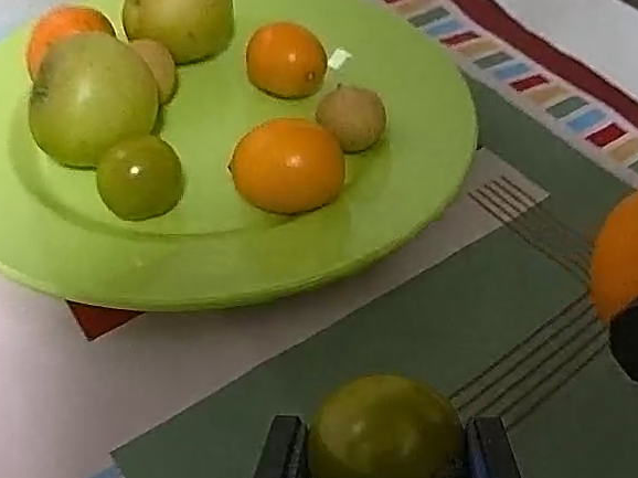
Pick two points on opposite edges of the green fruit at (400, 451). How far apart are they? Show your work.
Physical span ≈ 2.8 cm
Opposite edges: (308, 459), (465, 447)
Apparent span = √((465 − 308)² + (459 − 447)²) = 157 px
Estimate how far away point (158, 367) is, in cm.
19.2
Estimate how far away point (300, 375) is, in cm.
19.6
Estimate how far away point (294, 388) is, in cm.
19.4
